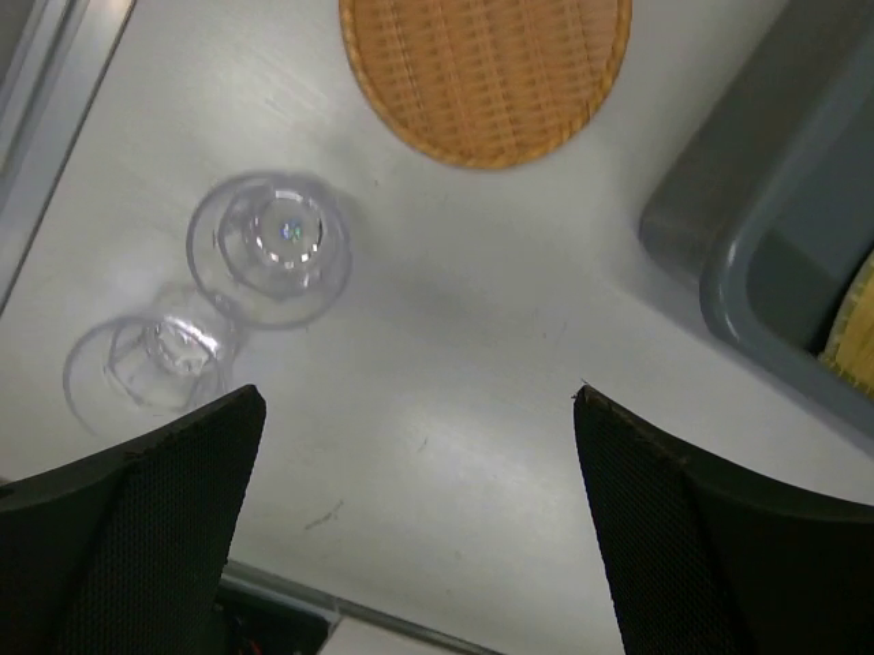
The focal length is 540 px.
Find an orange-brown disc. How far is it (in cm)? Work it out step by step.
Pixel: (485, 68)
Opposite edges: (359, 84), (612, 84)
Span in pixels = 612 - 359 = 253 px
Actual span ~ 16.7 cm
Distance from the camera = focal length * actual span / span in pixels = 540 * 16.7 / 253 = 35.6 cm
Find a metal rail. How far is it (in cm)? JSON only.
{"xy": [55, 82], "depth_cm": 31.7}
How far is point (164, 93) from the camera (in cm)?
32.2
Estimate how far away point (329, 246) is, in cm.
36.9
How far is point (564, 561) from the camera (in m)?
0.496
